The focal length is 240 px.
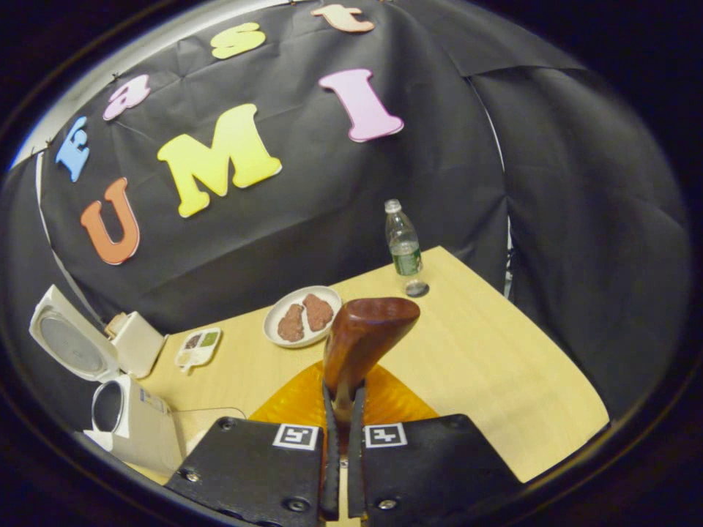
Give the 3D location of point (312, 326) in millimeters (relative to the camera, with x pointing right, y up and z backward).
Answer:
(-84, -155, -491)

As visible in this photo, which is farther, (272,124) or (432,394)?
(272,124)

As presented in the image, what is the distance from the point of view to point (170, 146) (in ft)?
1.622

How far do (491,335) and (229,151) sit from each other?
825mm

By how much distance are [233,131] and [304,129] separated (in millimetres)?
225

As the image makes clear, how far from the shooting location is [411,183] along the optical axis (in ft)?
2.202

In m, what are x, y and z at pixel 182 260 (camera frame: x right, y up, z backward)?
(-0.550, 0.015, -0.625)

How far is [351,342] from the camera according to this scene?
0.084 metres

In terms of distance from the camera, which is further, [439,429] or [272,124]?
[272,124]

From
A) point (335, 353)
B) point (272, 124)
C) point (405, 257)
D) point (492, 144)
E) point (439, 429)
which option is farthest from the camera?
point (492, 144)

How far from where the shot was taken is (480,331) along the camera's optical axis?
0.345 metres

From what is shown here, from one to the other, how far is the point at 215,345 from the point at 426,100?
106.4 centimetres

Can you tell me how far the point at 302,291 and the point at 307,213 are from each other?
25.2cm

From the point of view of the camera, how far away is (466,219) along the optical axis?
0.749 m

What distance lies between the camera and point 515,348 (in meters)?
0.283

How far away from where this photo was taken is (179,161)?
20.74 inches

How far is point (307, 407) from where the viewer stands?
85 millimetres

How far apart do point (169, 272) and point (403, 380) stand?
782mm

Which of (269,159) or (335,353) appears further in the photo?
(269,159)

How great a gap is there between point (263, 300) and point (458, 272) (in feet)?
1.934

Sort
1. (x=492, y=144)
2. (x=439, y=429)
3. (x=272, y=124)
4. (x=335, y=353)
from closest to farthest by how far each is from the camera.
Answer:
(x=439, y=429), (x=335, y=353), (x=272, y=124), (x=492, y=144)

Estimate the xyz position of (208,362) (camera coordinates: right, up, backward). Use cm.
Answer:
(-36.2, -28.8, -46.7)

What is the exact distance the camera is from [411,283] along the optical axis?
0.480 metres
